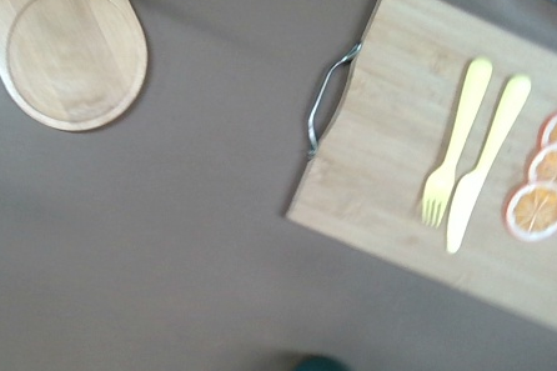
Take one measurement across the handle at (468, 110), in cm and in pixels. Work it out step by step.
True span ≈ 9.8 cm
Opposite edges: (455, 162), (482, 58)
Span in pixels = √((482 − 455)² + (162 − 58)²) = 107 px
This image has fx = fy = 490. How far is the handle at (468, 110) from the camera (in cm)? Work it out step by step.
Distance = focal length × true span ÷ span in pixels = 490 × 9.8 ÷ 107 = 44.9 cm
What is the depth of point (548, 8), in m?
0.458
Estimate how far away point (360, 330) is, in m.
0.495
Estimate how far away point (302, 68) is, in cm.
46.1
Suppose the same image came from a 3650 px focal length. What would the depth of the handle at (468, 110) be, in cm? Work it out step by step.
Distance = focal length × true span ÷ span in pixels = 3650 × 9.8 ÷ 107 = 334.3 cm
